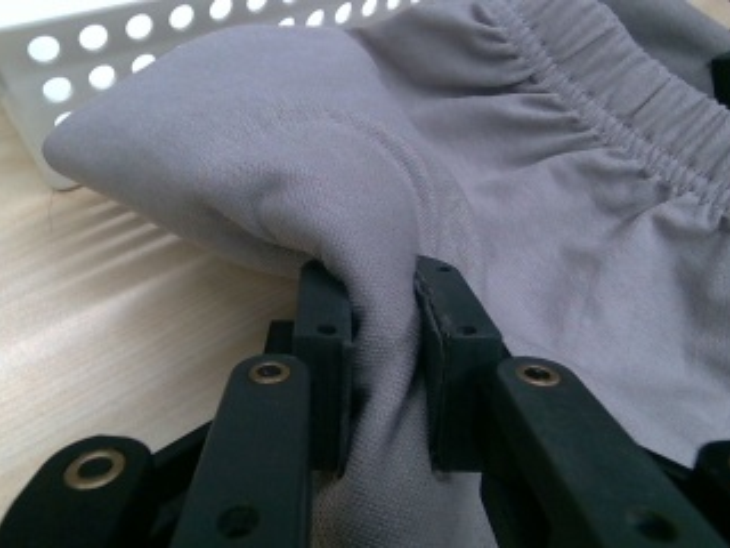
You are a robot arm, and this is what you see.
depth from camera for the basket seen at <80, 46>
Give it in m.
0.144

How far back from the lens is point <605, 218>? Give it in m.
0.169

Would you say the grey cloth seen at <384, 332> sits under 0.049 m away from the camera?
No

How far does the camera sit from point <142, 119>? Give it in m.
0.104

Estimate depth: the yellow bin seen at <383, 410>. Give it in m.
No yellow bin in this image

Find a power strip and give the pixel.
Not in this picture

